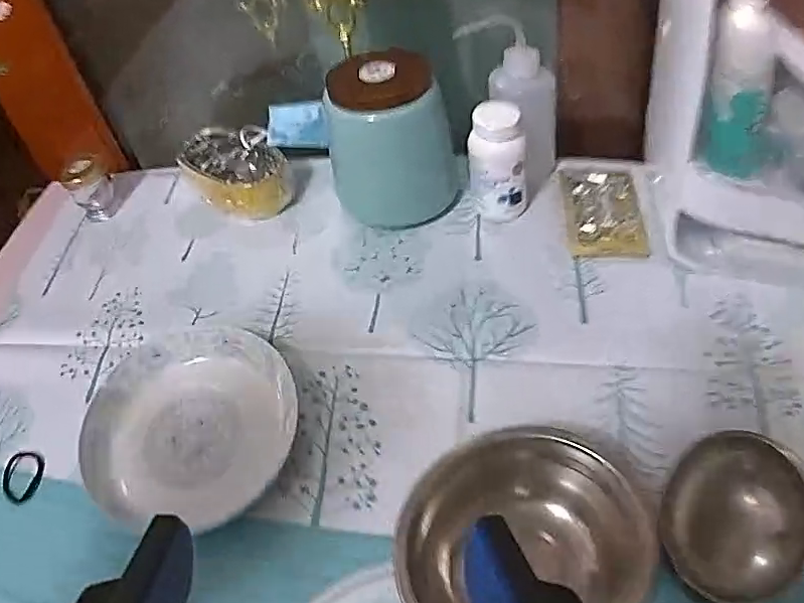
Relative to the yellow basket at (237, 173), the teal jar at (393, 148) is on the right in the image.
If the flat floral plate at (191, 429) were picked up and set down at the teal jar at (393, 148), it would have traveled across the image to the right.
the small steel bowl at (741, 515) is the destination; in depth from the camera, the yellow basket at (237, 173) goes closer
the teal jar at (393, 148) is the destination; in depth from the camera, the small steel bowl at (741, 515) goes farther
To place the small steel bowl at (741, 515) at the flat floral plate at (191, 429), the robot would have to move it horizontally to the left in the image.
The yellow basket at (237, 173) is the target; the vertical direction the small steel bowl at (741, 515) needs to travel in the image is up.
